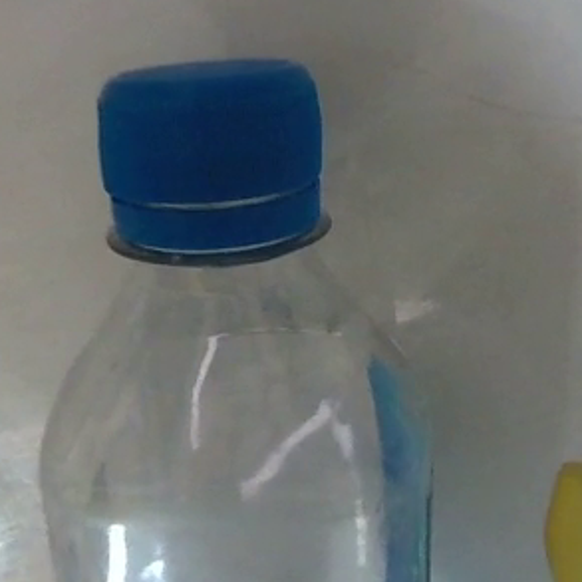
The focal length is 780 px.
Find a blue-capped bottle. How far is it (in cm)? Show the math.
Pixel: (235, 463)
Edge pixels: (68, 378), (406, 378)
Size in pixels = 406 - 68 = 338 px
True size ≈ 6.4 cm
Depth = focal length * true size / size in pixels = 780 * 6.4 / 338 = 14.8 cm
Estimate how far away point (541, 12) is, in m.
0.12
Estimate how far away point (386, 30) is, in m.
0.13
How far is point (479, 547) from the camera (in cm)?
15.3
